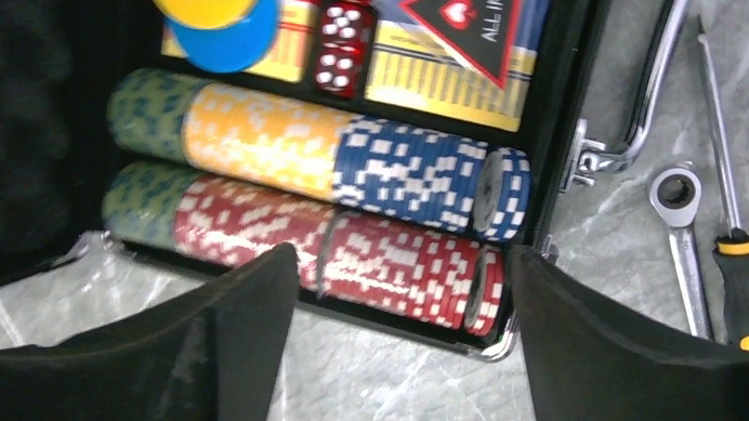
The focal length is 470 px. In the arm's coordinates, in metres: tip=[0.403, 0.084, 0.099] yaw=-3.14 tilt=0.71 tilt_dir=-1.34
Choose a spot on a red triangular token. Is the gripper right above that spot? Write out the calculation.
Red triangular token: at (473, 8)
Spot straight below the gripper: (428, 221)
Error right in the image ≈ 0.016 m
Error up in the image ≈ 0.083 m
Image right, in the arm's axes = (cos(yaw), sin(yaw)) = (cos(-3.14), sin(-3.14)) = (-1.000, -0.002)
Image up, in the arm's axes = (-sin(yaw), cos(yaw)) = (0.002, -1.000)
Move = error right · image right + error up · image up = 0.016 · (-1.000, -0.002) + 0.083 · (0.002, -1.000) = (-0.016, -0.083) m
Target = tip + move = (0.403, 0.084) + (-0.016, -0.083) = (0.387, 0.001) m
Distance to move = √((-0.016)² + (-0.083)²) = 0.085 m
Lined up (within 0.02 m)? 0.085 ≥ 0.02, so no
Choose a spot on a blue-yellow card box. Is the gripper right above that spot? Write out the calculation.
Blue-yellow card box: at (446, 67)
Spot straight below the gripper: (428, 221)
Error right in the image ≈ 0.004 m
Error up in the image ≈ 0.062 m
Image right, in the arm's axes = (cos(yaw), sin(yaw)) = (cos(-3.14), sin(-3.14)) = (-1.000, -0.002)
Image up, in the arm's axes = (-sin(yaw), cos(yaw)) = (0.002, -1.000)
Move = error right · image right + error up · image up = 0.004 · (-1.000, -0.002) + 0.062 · (0.002, -1.000) = (-0.004, -0.062) m
Target = tip + move = (0.403, 0.084) + (-0.004, -0.062) = (0.399, 0.022) m
Distance to move = √((-0.004)² + (-0.062)²) = 0.062 m
Lined up (within 0.02 m)? 0.062 ≥ 0.02, so no
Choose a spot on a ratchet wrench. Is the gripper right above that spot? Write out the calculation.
Ratchet wrench: at (681, 229)
Spot straight below the gripper: (428, 221)
Error right in the image ≈ 0.109 m
Error up in the image ≈ -0.009 m
Image right, in the arm's axes = (cos(yaw), sin(yaw)) = (cos(-3.14), sin(-3.14)) = (-1.000, -0.002)
Image up, in the arm's axes = (-sin(yaw), cos(yaw)) = (0.002, -1.000)
Move = error right · image right + error up · image up = 0.109 · (-1.000, -0.002) + (-0.009) · (0.002, -1.000) = (-0.109, 0.009) m
Target = tip + move = (0.403, 0.084) + (-0.109, 0.009) = (0.294, 0.093) m
Distance to move = √((-0.109)² + 0.009²) = 0.109 m
Lined up (within 0.02 m)? 0.109 ≥ 0.02, so no
